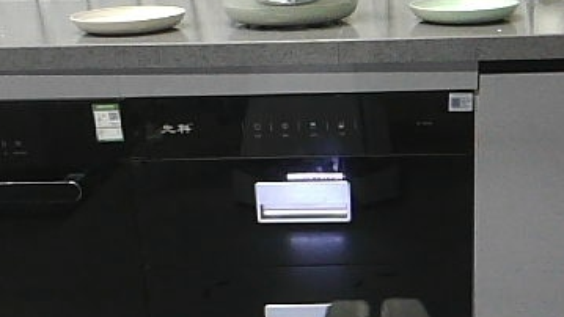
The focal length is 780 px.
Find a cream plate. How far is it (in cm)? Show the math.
Position in the image: (128, 19)
Endpoints: (71, 19), (181, 19)
Size in pixels = 181 - 71 = 110 px
Physical size ≈ 18.3 cm
Depth = focal length * physical size / size in pixels = 780 * 18.3 / 110 = 129.8 cm
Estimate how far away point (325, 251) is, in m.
1.364
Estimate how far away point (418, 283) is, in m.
1.380
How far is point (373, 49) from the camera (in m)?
1.231
